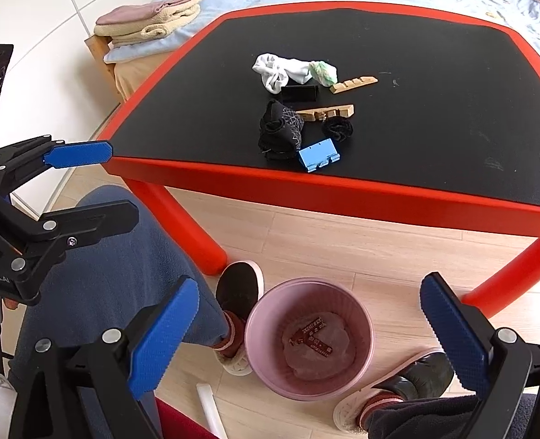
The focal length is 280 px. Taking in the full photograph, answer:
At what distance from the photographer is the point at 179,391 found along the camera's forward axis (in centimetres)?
60.2

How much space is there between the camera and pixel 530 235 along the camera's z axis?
0.186 meters

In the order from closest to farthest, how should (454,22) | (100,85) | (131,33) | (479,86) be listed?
1. (479,86)
2. (454,22)
3. (131,33)
4. (100,85)

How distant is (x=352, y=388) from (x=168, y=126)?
608mm

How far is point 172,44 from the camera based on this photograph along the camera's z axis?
0.717 metres

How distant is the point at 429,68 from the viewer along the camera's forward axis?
28.7cm

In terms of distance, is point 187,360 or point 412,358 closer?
point 412,358

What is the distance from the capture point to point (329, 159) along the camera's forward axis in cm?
23.6

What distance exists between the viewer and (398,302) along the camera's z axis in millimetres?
588

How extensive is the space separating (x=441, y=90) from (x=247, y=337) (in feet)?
1.492

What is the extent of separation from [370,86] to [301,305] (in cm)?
43.0

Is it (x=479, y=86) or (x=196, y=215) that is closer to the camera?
(x=479, y=86)

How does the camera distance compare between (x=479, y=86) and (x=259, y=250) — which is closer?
(x=479, y=86)

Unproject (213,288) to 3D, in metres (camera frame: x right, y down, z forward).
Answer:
(-0.153, 0.185, 0.730)

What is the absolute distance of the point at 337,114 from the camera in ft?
0.861

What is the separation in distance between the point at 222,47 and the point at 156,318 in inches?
19.48

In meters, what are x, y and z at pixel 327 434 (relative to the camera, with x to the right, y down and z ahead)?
(0.105, 0.477, 0.475)

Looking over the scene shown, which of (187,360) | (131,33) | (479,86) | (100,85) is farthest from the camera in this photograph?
(100,85)

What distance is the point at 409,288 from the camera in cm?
59.6

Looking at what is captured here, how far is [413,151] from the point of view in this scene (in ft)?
0.740

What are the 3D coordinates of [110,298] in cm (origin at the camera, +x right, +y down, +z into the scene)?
(-15.0, 7.5, 22.6)

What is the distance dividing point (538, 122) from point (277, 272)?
2.078 ft

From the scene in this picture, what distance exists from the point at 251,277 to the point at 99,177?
917 mm
